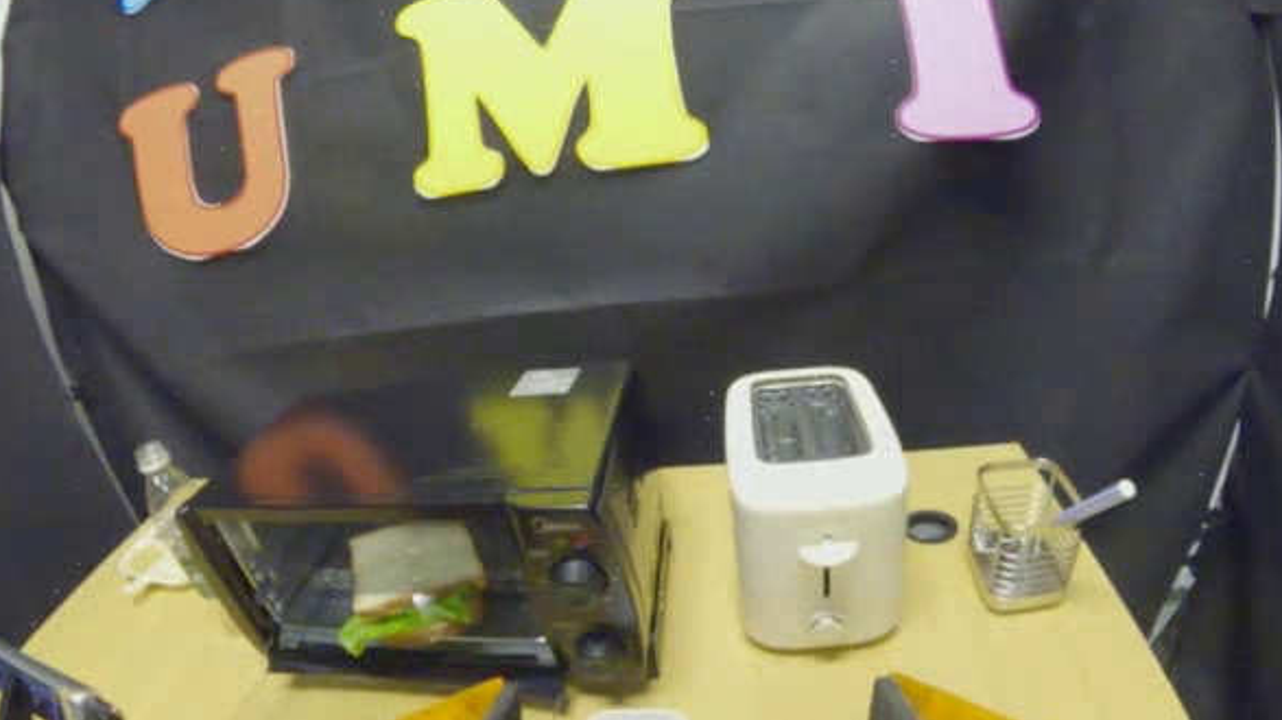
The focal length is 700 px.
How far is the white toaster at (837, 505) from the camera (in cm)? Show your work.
Real size ≈ 11.6 cm
Opposite edges: (735, 516), (905, 499)
Size in the image = sqrt((905 - 735)^2 + (516 - 499)^2) = 171 px
Depth = focal length * real size / size in the image = 700 * 11.6 / 171 = 47.5 cm
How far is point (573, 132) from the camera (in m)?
0.753
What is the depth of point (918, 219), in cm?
73.3
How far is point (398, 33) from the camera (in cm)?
70.4
